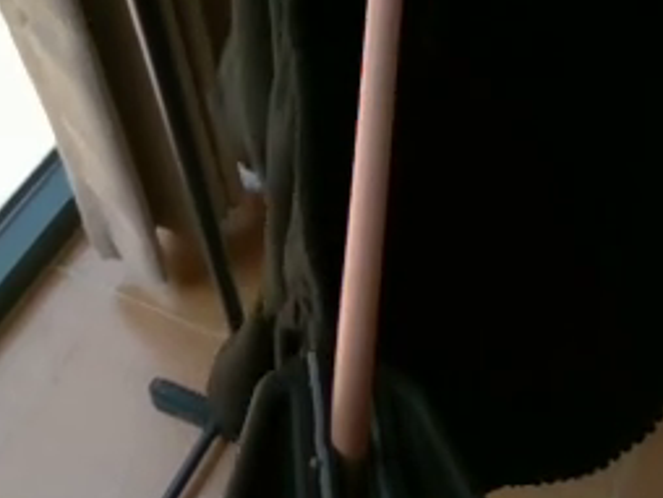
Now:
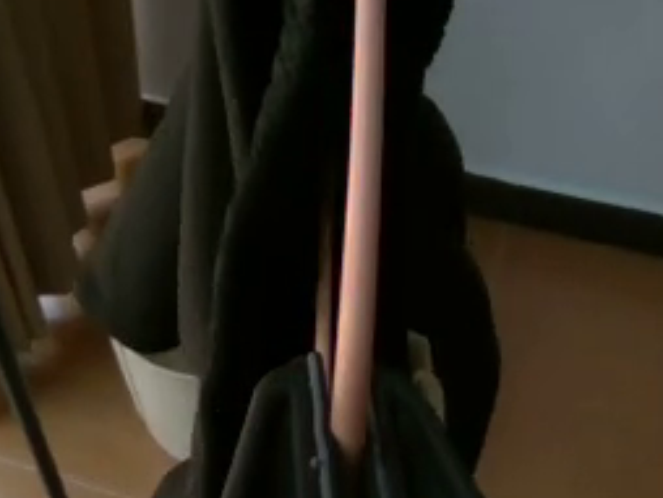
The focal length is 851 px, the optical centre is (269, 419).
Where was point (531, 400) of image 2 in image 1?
out of view
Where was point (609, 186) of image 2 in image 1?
out of view
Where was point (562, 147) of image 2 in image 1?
out of view
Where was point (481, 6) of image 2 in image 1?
out of view
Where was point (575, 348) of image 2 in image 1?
out of view
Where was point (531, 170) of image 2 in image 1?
out of view
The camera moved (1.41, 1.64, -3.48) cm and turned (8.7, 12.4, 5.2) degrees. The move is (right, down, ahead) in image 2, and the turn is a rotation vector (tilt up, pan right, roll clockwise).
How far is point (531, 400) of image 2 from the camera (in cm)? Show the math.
Match in image 1: out of view, so can't triangulate
Depth ≈ 143.1 cm
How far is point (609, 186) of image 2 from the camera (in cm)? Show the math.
Match in image 1: out of view, so can't triangulate
Depth ≈ 162.8 cm
